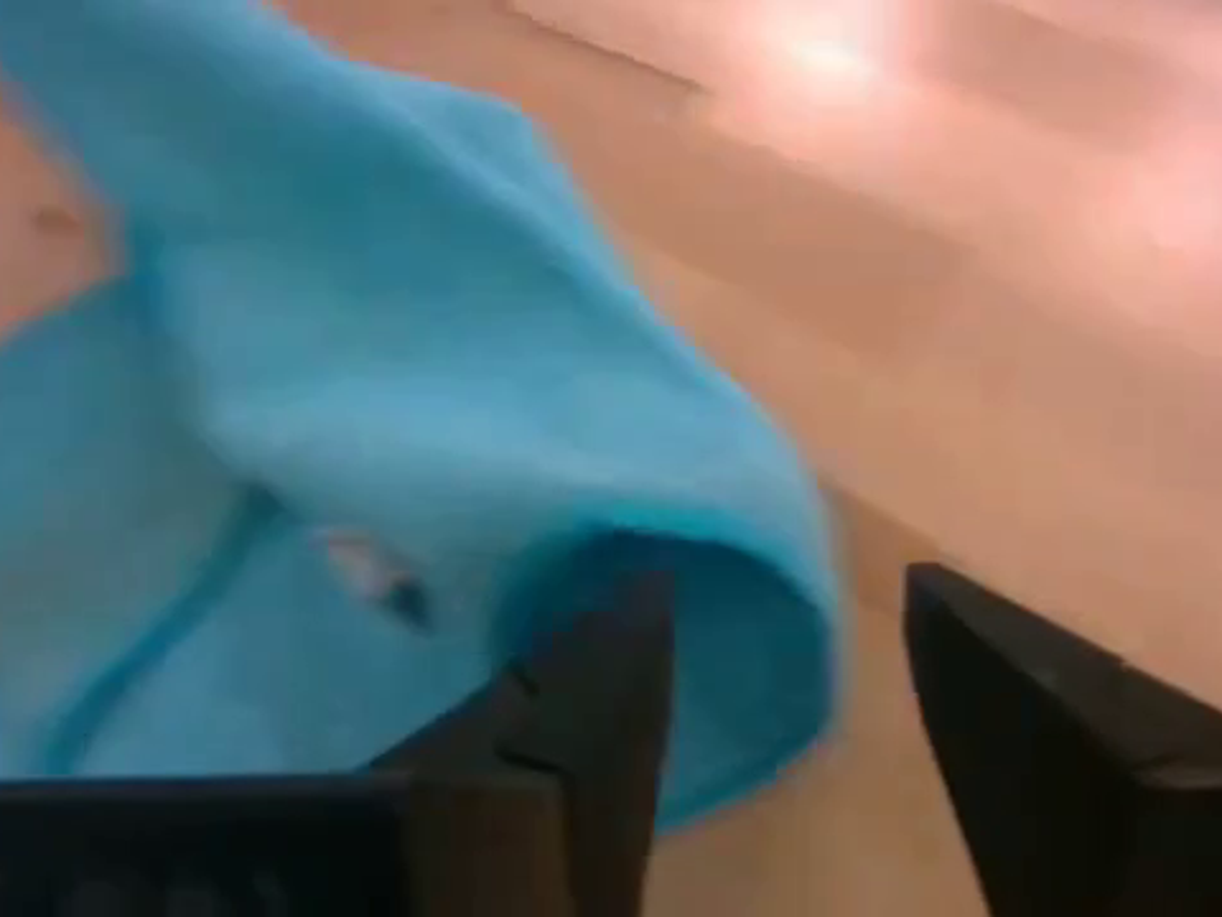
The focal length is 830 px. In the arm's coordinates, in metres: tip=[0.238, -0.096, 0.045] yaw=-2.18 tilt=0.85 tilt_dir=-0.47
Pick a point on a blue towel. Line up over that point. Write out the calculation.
Blue towel: pixel (375, 360)
Spot straight below the gripper: (833, 676)
Error right in the picture ≈ -0.094 m
Error up in the picture ≈ 0.066 m
Picture right, in the arm's axes = (cos(yaw), sin(yaw)) = (cos(-2.18), sin(-2.18)) = (-0.572, -0.820)
Picture up, in the arm's axes = (-sin(yaw), cos(yaw)) = (0.820, -0.572)
Move = error right × picture right + error up × picture up = -0.094 × (-0.572, -0.820) + 0.066 × (0.820, -0.572) = (0.108, 0.039) m
Target = tip + move = (0.238, -0.096) + (0.108, 0.039) = (0.346, -0.057) m
Distance to move = √(0.108² + 0.039²) = 0.115 m
Already lined up (within 0.02 m)? 0.115 ≥ 0.02, so no
